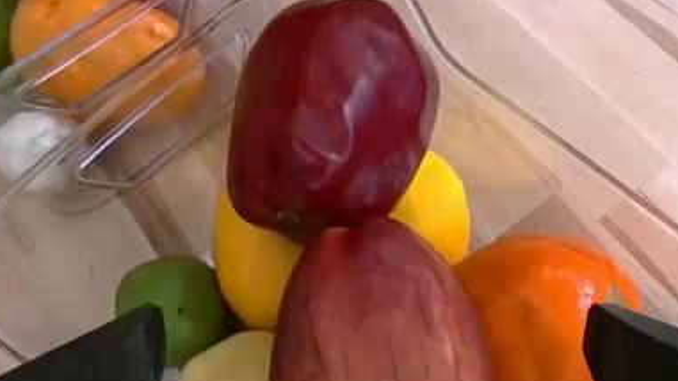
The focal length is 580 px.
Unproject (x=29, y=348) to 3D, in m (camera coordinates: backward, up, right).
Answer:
(-0.265, -0.074, -0.146)

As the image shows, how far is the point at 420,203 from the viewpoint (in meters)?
0.227

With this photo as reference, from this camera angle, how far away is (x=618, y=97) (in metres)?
0.292

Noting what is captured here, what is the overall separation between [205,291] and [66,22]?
142 millimetres

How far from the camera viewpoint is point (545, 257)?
0.189 metres

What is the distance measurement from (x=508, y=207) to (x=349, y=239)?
13.6cm

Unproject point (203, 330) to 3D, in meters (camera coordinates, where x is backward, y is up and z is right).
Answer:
(-0.211, -0.052, -0.050)

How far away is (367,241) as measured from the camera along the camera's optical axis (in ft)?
0.522

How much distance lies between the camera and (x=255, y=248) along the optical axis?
0.212 m

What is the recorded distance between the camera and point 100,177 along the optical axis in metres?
0.300

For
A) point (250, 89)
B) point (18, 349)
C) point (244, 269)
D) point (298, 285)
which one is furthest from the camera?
point (18, 349)

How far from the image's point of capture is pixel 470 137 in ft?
0.954

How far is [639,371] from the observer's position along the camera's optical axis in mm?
90

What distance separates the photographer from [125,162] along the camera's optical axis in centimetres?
30.2

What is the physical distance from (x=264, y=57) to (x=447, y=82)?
0.145m

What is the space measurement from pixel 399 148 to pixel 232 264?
0.265 ft

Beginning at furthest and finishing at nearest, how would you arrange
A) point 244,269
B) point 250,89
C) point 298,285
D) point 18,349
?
point 18,349
point 244,269
point 250,89
point 298,285

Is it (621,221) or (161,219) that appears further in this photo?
(161,219)

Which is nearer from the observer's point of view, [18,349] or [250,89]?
[250,89]

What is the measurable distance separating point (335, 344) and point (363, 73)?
0.264 ft

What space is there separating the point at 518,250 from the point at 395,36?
3.20 inches

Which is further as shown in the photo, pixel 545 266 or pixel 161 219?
pixel 161 219

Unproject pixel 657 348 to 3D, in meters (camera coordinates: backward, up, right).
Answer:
(-0.086, -0.024, 0.048)
